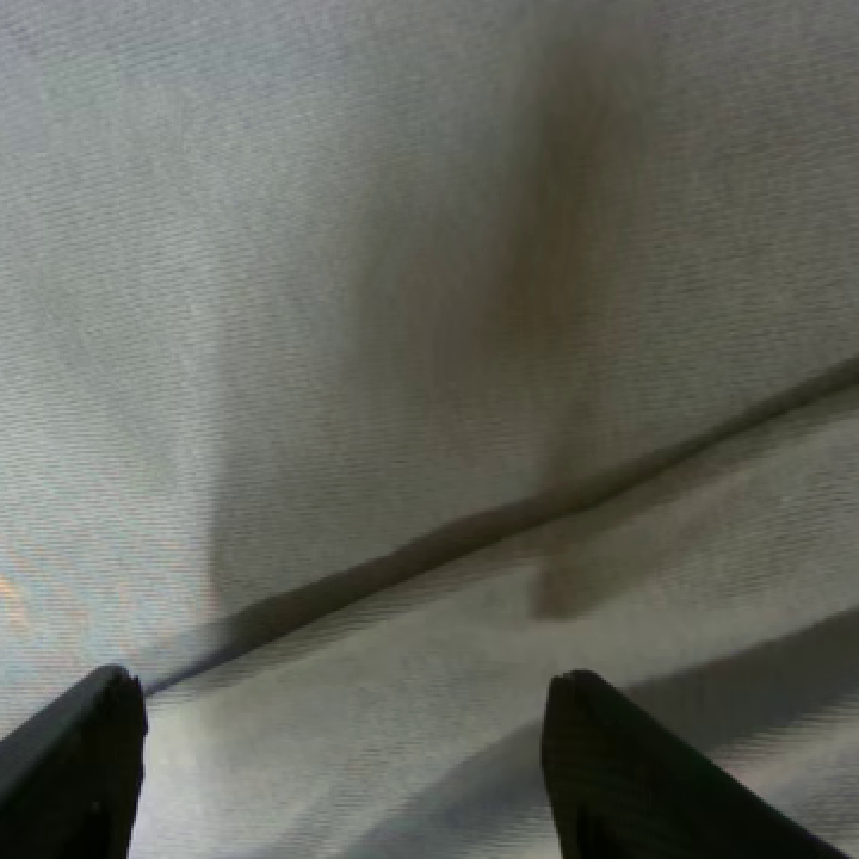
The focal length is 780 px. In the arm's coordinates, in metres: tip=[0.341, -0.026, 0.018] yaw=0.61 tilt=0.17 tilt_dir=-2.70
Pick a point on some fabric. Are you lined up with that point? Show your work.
Fabric: pixel (351, 359)
Where the gripper would land: (370, 584)
Error right in the picture ≈ -0.003 m
Error up in the picture ≈ 0.036 m
Picture right, in the arm's axes = (cos(yaw), sin(yaw)) = (cos(0.61), sin(0.61)) = (0.820, 0.573)
Picture up, in the arm's axes = (-sin(yaw), cos(yaw)) = (-0.573, 0.820)
Move = error right * picture right + error up * picture up = -0.003 * (0.820, 0.573) + 0.036 * (-0.573, 0.820) = (-0.023, 0.028) m
Goal = tip + move = (0.341, -0.026) + (-0.023, 0.028) = (0.318, 0.002) m
Distance to move = sqrt((-0.023)^2 + 0.028^2) = 0.036 m
Lined up (within 0.02 m)? 0.036 >= 0.02, so no
